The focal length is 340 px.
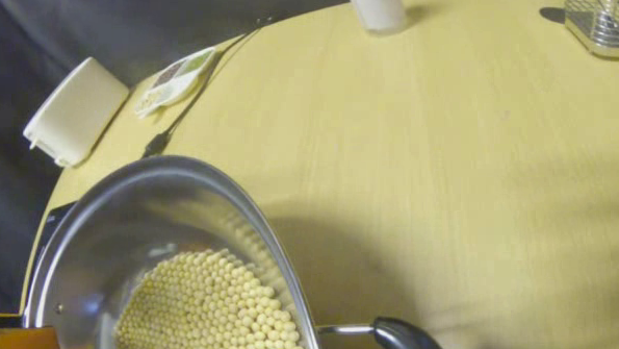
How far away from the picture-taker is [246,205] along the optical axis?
14.2 cm

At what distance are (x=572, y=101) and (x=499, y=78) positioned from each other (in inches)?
2.95

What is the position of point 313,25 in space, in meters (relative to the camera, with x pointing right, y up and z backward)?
(-0.006, 0.281, -0.507)

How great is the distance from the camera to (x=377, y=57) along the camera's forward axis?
1.208 feet

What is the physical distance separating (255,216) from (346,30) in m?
0.409

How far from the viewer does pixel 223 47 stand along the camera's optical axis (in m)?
0.616

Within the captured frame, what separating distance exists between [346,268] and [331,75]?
0.261 metres

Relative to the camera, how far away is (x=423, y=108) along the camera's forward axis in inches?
11.30

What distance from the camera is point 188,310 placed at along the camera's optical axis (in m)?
0.206

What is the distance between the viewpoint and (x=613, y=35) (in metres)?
0.204

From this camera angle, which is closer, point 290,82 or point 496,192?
point 496,192

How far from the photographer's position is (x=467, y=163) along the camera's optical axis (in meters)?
0.233

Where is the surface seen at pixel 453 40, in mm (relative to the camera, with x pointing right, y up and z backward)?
(155, 186, -338)

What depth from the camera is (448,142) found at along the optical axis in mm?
252

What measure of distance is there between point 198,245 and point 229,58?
1.463ft

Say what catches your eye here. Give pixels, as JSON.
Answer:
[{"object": "wire basket", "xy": [609, 17]}]

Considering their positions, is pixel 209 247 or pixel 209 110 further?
pixel 209 110
